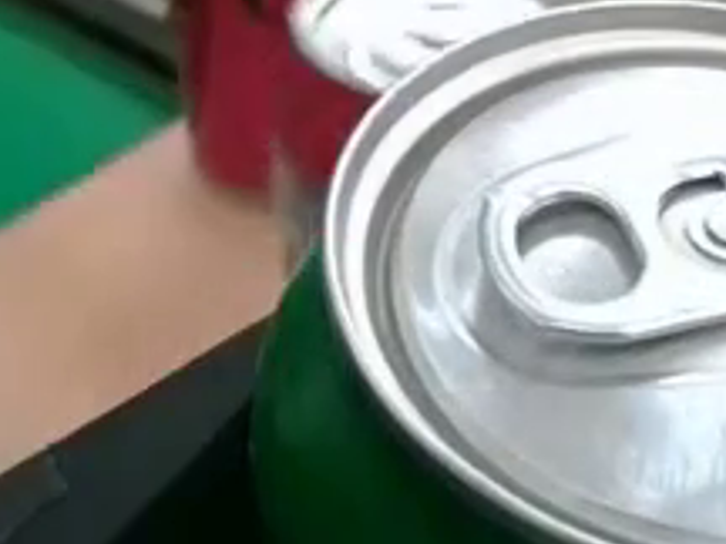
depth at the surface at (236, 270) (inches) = 12.8
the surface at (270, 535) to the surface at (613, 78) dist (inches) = 1.7
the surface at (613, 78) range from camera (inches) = 3.3
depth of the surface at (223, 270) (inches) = 12.8
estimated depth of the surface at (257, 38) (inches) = 11.6
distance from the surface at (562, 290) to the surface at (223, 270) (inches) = 10.2
